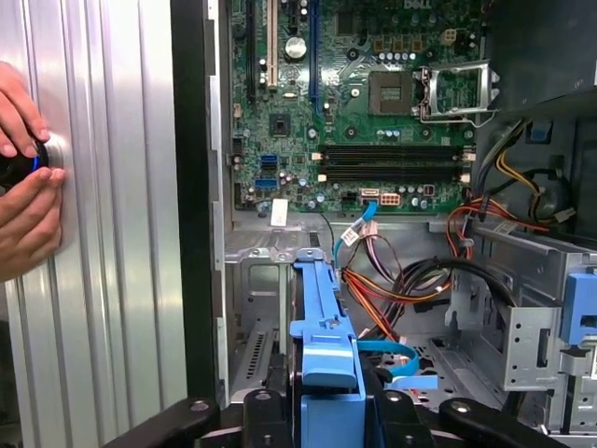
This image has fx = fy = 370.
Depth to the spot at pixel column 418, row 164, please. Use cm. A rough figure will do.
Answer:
37 centimetres or so.
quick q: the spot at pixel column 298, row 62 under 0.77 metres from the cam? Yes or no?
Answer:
yes
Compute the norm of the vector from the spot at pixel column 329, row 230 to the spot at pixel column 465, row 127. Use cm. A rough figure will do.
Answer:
Just about 17 centimetres.
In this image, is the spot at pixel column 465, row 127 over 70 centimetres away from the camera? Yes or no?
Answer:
no
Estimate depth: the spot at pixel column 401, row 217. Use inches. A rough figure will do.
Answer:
It's about 15 inches away.
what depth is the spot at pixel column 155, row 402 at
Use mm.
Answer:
I'd estimate 438 millimetres.
